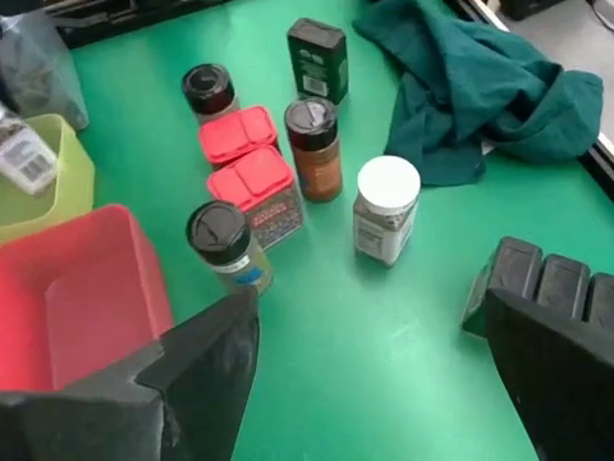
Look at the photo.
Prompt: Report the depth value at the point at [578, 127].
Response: The camera is 389 mm from the point at [578, 127].

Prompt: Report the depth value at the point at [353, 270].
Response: The camera is 391 mm from the point at [353, 270].

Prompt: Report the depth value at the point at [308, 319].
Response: The camera is 375 mm from the point at [308, 319].

